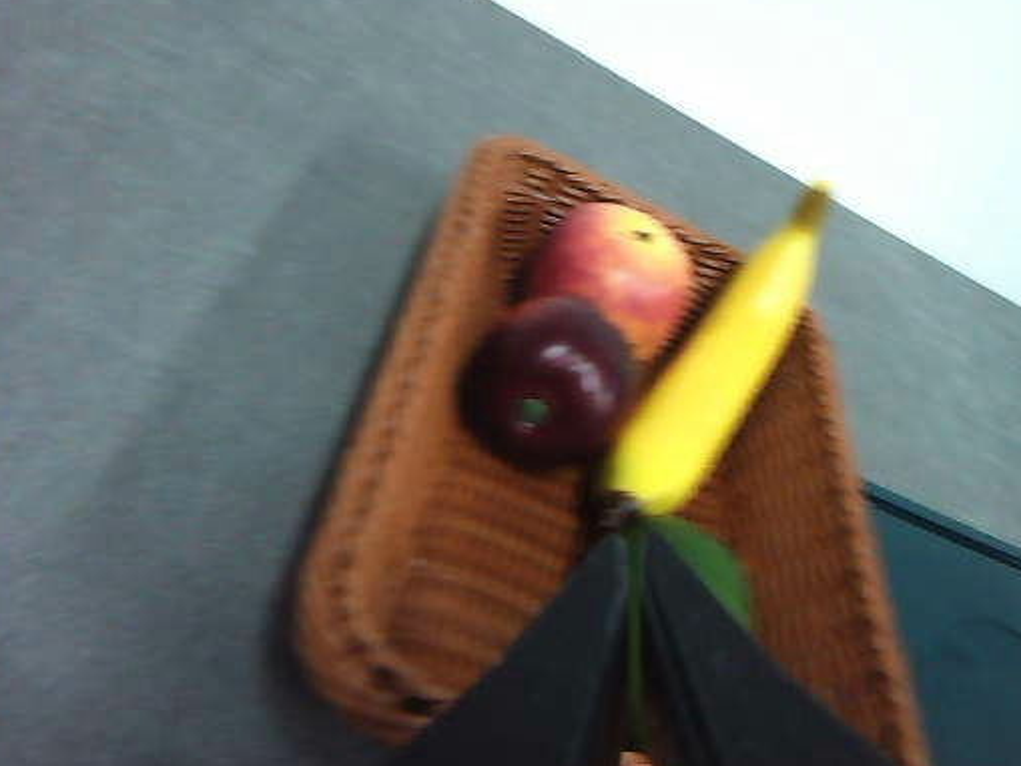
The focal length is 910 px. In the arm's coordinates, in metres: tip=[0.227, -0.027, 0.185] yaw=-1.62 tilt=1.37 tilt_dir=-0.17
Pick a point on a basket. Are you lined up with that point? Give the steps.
Basket: at (400, 562)
Going straight down, the gripper lands: below the image
Offset right in the image ≈ -0.003 m
Offset up in the image ≈ 0.110 m
Image right, in the arm's axes = (cos(yaw), sin(yaw)) = (cos(-1.62), sin(-1.62)) = (-0.049, -0.999)
Image up, in the arm's axes = (-sin(yaw), cos(yaw)) = (0.999, -0.049)
Move = offset right × image right + offset up × image up = -0.003 × (-0.049, -0.999) + 0.110 × (0.999, -0.049) = (0.110, -0.002) m
New position = tip + move = (0.227, -0.027) + (0.110, -0.002) = (0.337, -0.029) m
Distance to move = √(0.110² + (-0.002)²) = 0.110 m
Lined up (within 0.02 m)? 0.110 ≥ 0.02, so no
